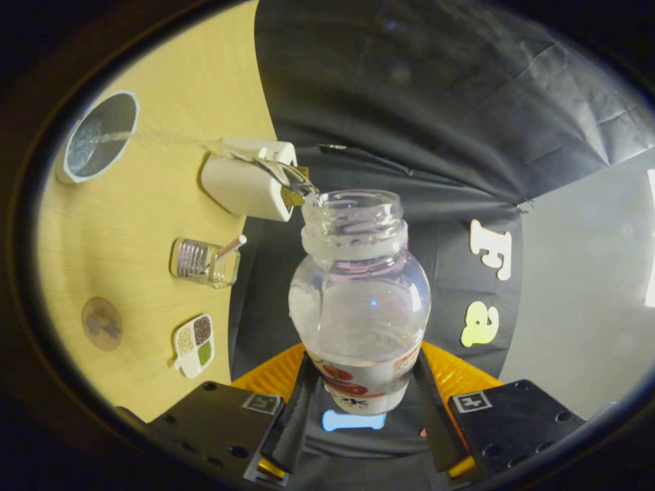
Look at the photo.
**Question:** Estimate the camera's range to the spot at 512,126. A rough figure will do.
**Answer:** 49 cm

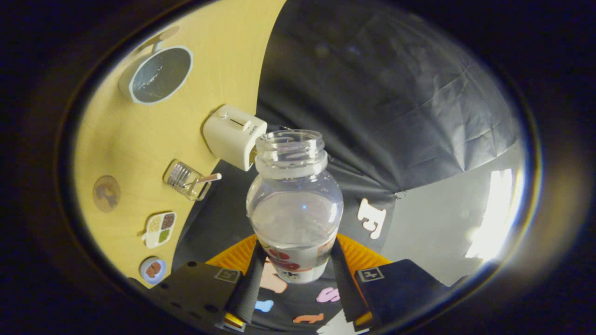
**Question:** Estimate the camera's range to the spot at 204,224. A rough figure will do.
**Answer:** 63 cm

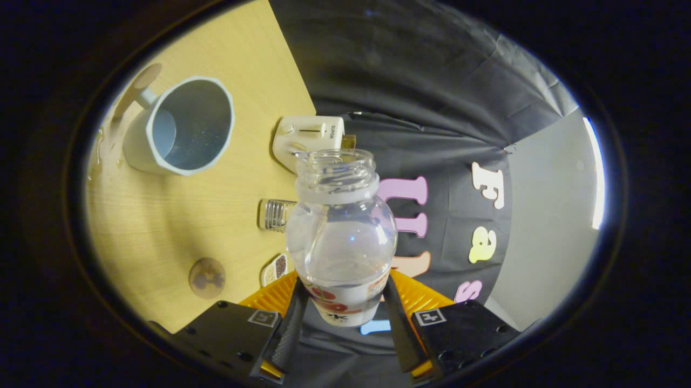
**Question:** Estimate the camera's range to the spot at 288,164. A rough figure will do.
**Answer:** 45 cm

